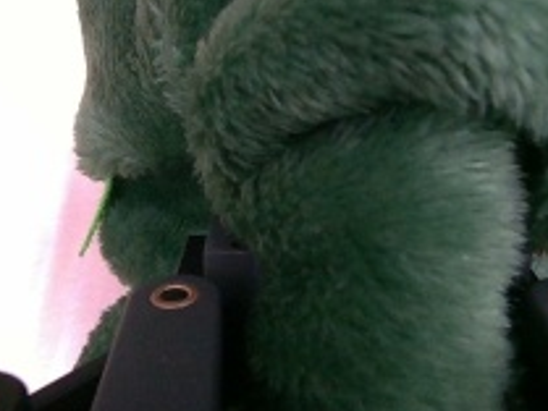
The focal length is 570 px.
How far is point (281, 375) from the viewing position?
7.4 cm

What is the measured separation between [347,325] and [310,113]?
0.026 metres

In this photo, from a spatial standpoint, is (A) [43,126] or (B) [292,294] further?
(A) [43,126]

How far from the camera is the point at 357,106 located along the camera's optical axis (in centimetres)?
6.8

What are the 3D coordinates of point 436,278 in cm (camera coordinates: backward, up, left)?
(-6.6, -0.8, -1.9)

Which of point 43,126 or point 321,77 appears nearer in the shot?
point 321,77

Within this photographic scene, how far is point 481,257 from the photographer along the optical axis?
6.6cm

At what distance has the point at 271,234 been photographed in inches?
2.99

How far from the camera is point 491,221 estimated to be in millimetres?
65

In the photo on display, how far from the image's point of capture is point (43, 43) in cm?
21.6

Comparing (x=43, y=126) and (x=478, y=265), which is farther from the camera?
(x=43, y=126)

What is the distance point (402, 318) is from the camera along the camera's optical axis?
0.067 m

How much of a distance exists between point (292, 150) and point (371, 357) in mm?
27

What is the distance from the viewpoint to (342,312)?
0.070 meters

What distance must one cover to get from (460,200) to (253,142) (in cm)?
2.7

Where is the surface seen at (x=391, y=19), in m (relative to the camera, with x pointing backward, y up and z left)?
(-0.062, 0.021, -0.013)

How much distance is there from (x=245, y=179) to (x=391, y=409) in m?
0.034

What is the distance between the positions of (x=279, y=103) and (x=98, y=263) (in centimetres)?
14.5

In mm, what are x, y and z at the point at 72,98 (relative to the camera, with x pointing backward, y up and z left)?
(-211, 40, 75)

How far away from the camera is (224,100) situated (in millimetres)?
74

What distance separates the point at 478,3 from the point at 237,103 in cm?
3.1
